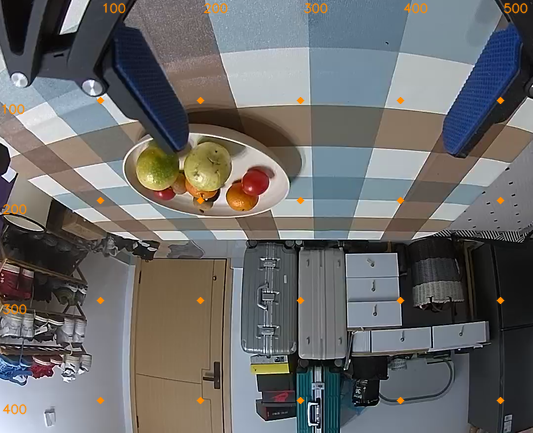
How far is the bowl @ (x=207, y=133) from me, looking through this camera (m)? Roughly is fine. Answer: ~0.3m
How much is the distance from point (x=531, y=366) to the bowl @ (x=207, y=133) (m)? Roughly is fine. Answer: ~2.7m
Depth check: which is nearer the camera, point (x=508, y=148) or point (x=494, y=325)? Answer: point (x=508, y=148)
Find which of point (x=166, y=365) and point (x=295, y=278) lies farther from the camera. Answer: point (x=166, y=365)
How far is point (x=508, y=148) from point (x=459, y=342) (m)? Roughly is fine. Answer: ~2.0m
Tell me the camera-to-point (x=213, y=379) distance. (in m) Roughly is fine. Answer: ~2.4m
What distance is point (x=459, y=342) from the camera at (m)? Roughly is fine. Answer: ~1.7m
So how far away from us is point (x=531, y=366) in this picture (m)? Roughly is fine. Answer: ~1.5m
